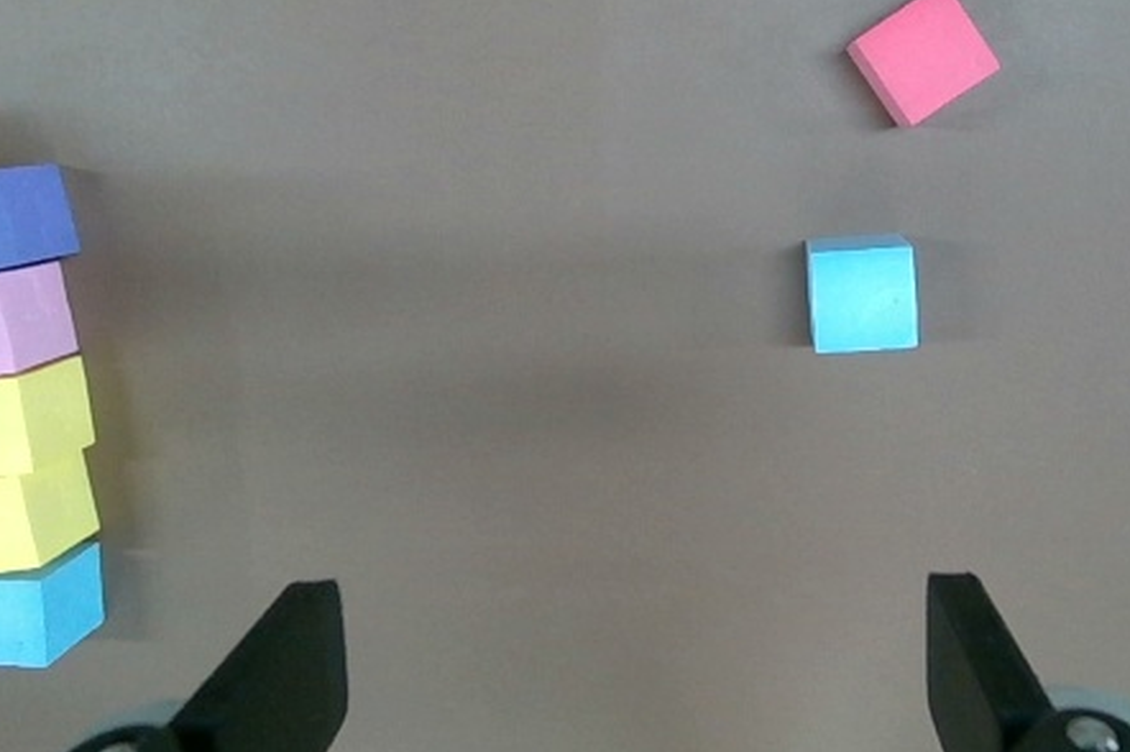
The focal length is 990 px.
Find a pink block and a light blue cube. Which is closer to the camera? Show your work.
Pink block: pixel (926, 52), depth ≈ 55.3 cm
Light blue cube: pixel (21, 620), depth ≈ 62.7 cm
Depths: 55.3 < 62.7
Answer: pink block
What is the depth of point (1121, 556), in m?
0.637
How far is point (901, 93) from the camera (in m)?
0.556
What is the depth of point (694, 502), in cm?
65.2
